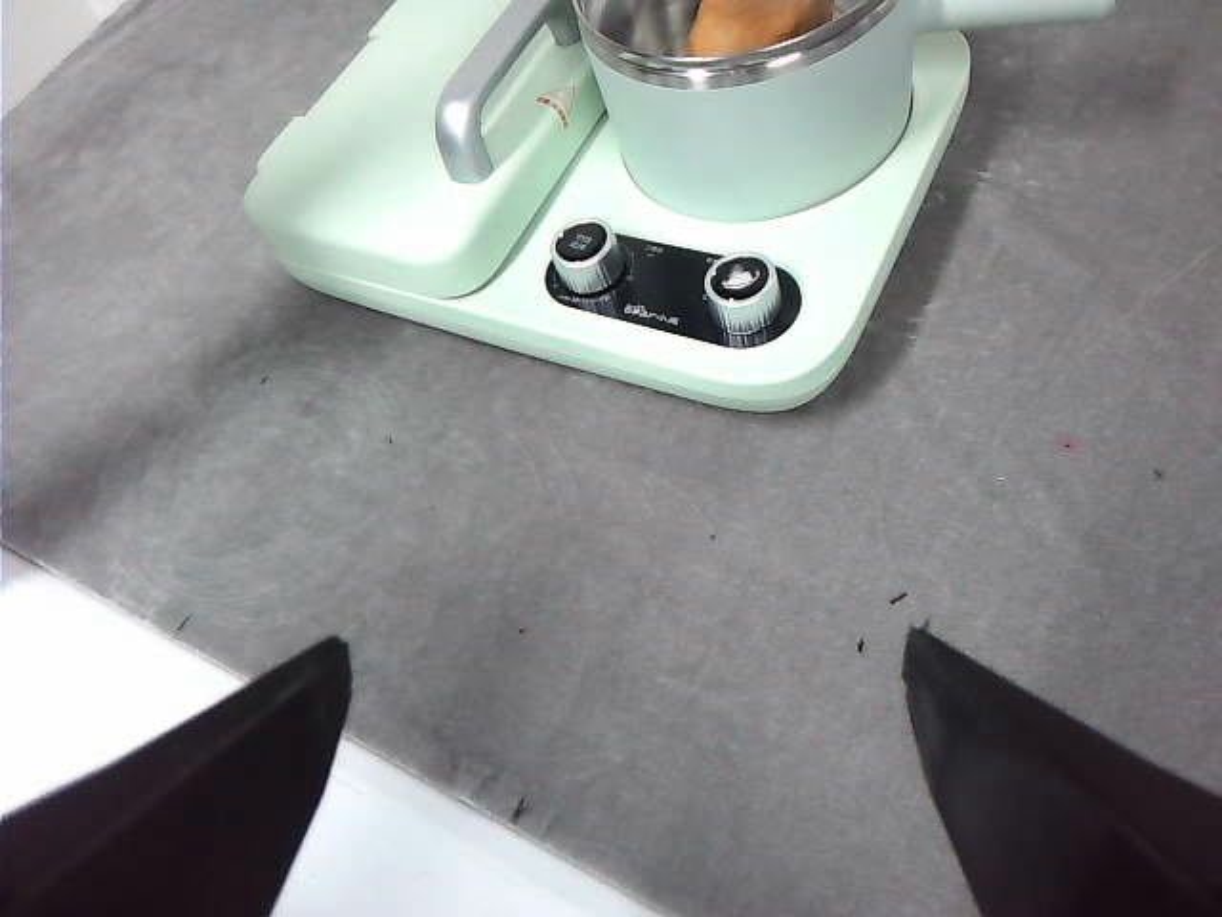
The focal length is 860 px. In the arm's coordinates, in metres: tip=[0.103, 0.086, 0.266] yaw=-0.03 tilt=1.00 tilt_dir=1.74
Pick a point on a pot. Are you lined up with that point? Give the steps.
Pot: at (757, 134)
Where the gripper would land if it went straight down: (823, 903)
Offset right in the picture ≈ 0.020 m (measured in the arm's xy plane; from this camera angle, the point appears left of the landing spot)
Offset up in the picture ≈ 0.293 m
Picture right, in the arm's axes = (cos(yaw), sin(yaw)) = (cos(-0.03), sin(-0.03)) = (1.000, -0.030)
Picture up, in the arm's axes = (-sin(yaw), cos(yaw)) = (0.030, 1.000)
Move = offset right × picture right + offset up × picture up = 0.020 × (1.000, -0.030) + 0.293 × (0.030, 1.000) = (0.029, 0.292) m
Target = tip + move = (0.103, 0.086) + (0.029, 0.292) = (0.132, 0.378) m
Length of the move = √(0.029² + 0.292²) = 0.293 m
Lined up (within 0.02 m)? 0.293 ≥ 0.02, so no
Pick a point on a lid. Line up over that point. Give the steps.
Lid: at (354, 195)
Where the gripper would land if it went straight down: (823, 903)
Offset right in the picture ≈ -0.198 m
Offset up in the picture ≈ 0.338 m
Picture right, in the arm's axes = (cos(yaw), sin(yaw)) = (cos(-0.03), sin(-0.03)) = (1.000, -0.030)
Picture up, in the arm's axes = (-sin(yaw), cos(yaw)) = (0.030, 1.000)
Move = offset right × picture right + offset up × picture up = -0.198 × (1.000, -0.030) + 0.338 × (0.030, 1.000) = (-0.188, 0.344) m
Target = tip + move = (0.103, 0.086) + (-0.188, 0.344) = (-0.085, 0.430) m
Length of the move = √((-0.188)² + 0.344²) = 0.392 m
Lined up before the move (within 0.02 m)? 0.392 ≥ 0.02, so no
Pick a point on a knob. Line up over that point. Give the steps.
Knob: at (587, 256)
Where the gripper would land if it went straight down: (823, 903)
Offset right in the picture ≈ -0.069 m
Offset up in the picture ≈ 0.274 m
Picture right, in the arm's axes = (cos(yaw), sin(yaw)) = (cos(-0.03), sin(-0.03)) = (1.000, -0.030)
Picture up, in the arm's axes = (-sin(yaw), cos(yaw)) = (0.030, 1.000)
Move = offset right × picture right + offset up × picture up = -0.069 × (1.000, -0.030) + 0.274 × (0.030, 1.000) = (-0.061, 0.276) m
Target = tip + move = (0.103, 0.086) + (-0.061, 0.276) = (0.042, 0.362) m
Length of the move = √((-0.061)² + 0.276²) = 0.283 m
Lined up before the move (within 0.02 m)? 0.283 ≥ 0.02, so no
